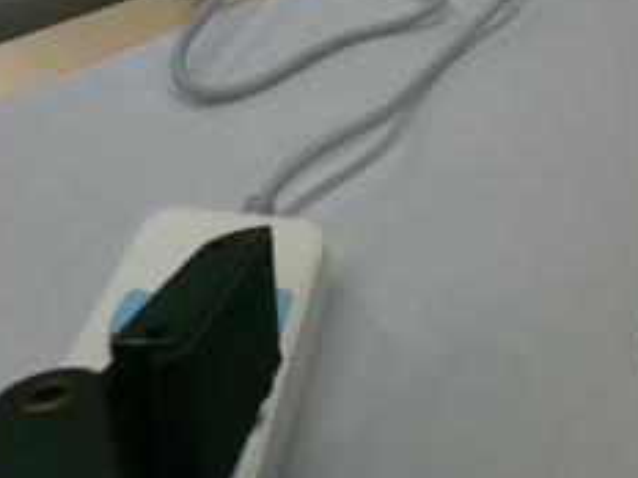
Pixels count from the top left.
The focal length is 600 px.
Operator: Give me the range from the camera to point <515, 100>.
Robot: Looking through the camera, point <515, 100> is about 313 mm away.
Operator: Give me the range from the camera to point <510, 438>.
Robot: Looking through the camera, point <510, 438> is about 195 mm away.
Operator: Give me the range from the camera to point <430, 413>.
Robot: Looking through the camera, point <430, 413> is about 204 mm away.
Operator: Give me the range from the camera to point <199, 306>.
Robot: Looking through the camera, point <199, 306> is about 80 mm away.
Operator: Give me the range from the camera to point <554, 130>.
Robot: Looking through the camera, point <554, 130> is about 294 mm away.
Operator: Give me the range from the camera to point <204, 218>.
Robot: Looking through the camera, point <204, 218> is about 234 mm away.
